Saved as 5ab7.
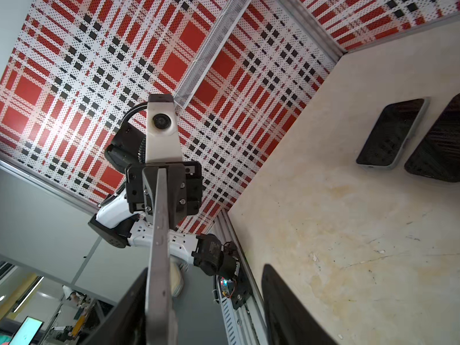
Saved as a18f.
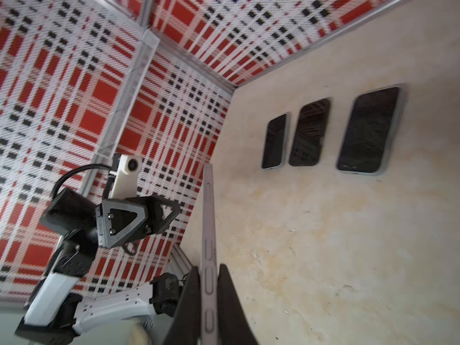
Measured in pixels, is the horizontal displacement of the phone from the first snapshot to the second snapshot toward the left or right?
Left

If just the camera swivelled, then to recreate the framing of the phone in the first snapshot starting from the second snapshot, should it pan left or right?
Left

